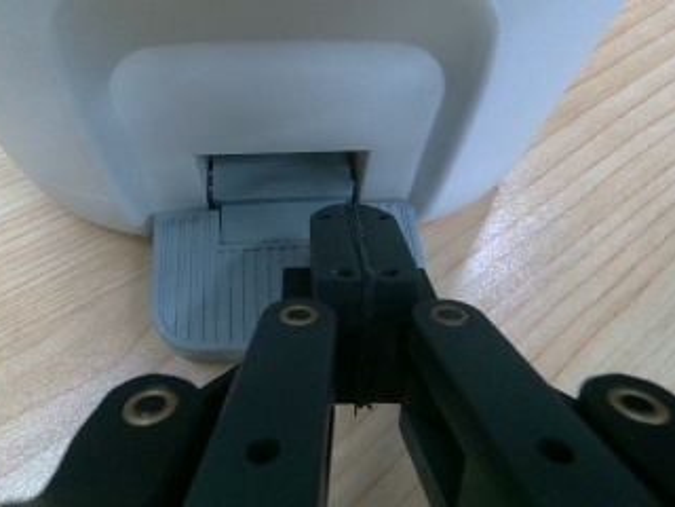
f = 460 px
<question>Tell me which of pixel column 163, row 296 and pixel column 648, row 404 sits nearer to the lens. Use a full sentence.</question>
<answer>Comparing pixel column 163, row 296 with pixel column 648, row 404, the nearer to the camera is pixel column 648, row 404.</answer>
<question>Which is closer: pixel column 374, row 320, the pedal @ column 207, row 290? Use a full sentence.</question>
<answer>Looking at pixel column 374, row 320 and the pedal @ column 207, row 290, the camera sits closer to pixel column 374, row 320.</answer>
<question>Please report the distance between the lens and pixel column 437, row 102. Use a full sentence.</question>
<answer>The depth of pixel column 437, row 102 is 96 mm.</answer>
